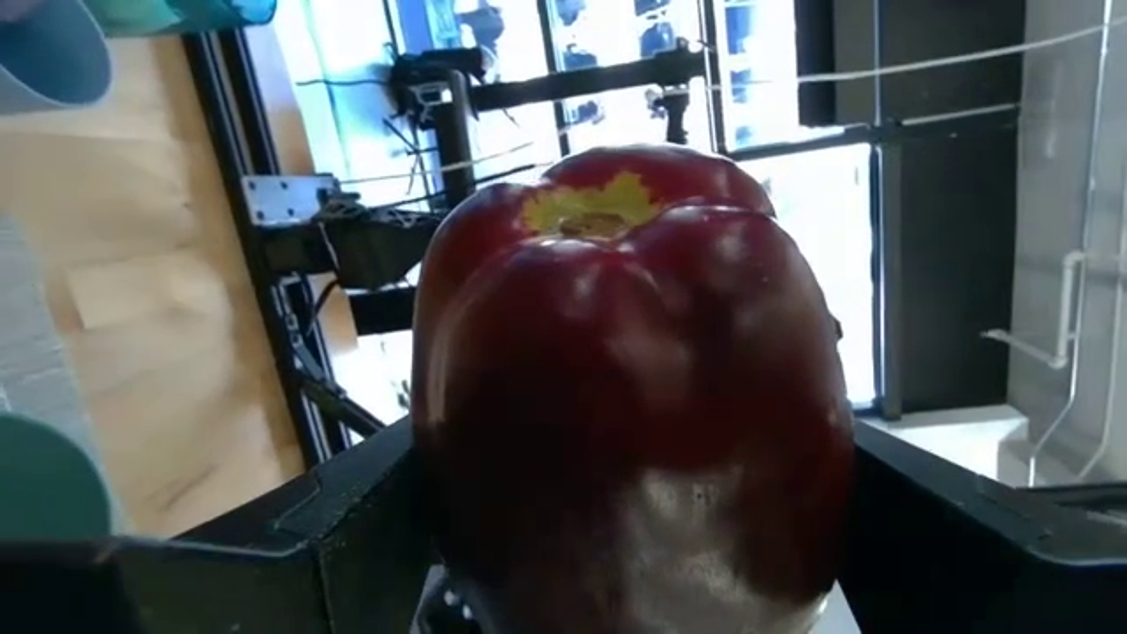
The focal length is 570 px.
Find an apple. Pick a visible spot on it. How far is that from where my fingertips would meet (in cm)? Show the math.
Where the fingertips would meet: pixel (621, 422), depth ≈ 11.0 cm
Apple: pixel (636, 388), depth ≈ 6.8 cm
Ahead = object depth - fingertip depth = 6.8 - 11.0 = -4.2 cm
Right of the fingertips ≈ -0.2 cm
Down from the fingertips ≈ -1.1 cm
Straight-line distance = √(ahead² + right² + down²) = √((-4.2)² + (-0.2)² + (-1.1)²) = 4.3 cm
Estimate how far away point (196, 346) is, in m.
0.525
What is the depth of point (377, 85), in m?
3.031
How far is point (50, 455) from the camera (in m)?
0.329
